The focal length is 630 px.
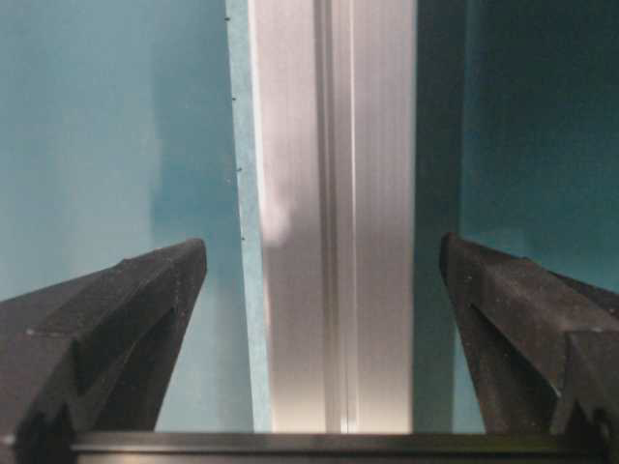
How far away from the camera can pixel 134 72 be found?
6.45 inches

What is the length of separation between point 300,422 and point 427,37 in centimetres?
10.1

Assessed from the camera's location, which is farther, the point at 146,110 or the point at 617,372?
the point at 146,110

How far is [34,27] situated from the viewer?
16.1 cm

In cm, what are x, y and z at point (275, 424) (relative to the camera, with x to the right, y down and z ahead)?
(-0.6, 3.7, 12.5)

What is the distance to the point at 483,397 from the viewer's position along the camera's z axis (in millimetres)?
133

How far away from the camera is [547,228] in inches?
6.86

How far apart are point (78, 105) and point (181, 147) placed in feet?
0.094

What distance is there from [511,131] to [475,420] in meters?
0.087

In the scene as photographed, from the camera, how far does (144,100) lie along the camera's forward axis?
0.166 metres

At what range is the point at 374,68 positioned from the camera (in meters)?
0.111

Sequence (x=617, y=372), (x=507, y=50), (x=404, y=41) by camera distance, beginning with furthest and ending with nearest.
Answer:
1. (x=507, y=50)
2. (x=404, y=41)
3. (x=617, y=372)

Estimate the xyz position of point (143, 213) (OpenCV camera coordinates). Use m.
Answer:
(-0.045, -0.008, 0.174)

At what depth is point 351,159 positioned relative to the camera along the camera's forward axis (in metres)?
0.115

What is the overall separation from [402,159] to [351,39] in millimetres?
23

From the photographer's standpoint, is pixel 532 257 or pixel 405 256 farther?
pixel 532 257

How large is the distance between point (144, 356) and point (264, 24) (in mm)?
68

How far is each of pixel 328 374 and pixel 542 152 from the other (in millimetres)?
90

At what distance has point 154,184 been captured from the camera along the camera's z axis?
6.78 inches

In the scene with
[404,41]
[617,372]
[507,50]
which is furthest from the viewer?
[507,50]

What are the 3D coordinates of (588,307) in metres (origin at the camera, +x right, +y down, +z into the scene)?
(0.045, 0.011, 0.100)

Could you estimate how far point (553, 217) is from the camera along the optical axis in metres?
0.173

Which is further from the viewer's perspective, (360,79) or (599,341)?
(360,79)
